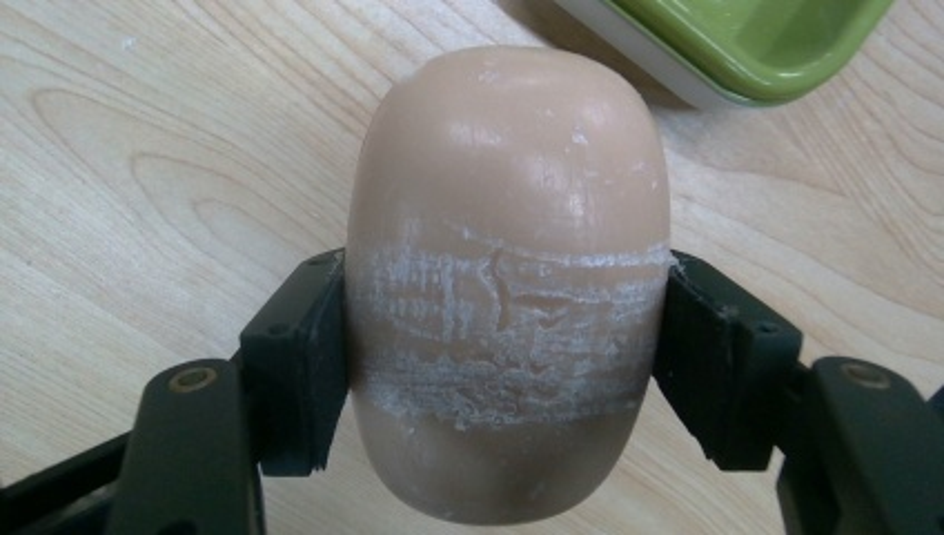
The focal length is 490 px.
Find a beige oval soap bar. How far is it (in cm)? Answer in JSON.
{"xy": [508, 257], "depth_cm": 7.0}
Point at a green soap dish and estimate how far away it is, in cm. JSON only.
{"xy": [769, 34], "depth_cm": 13.7}
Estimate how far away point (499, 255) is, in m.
0.070
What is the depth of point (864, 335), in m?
0.176
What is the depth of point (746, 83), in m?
0.117
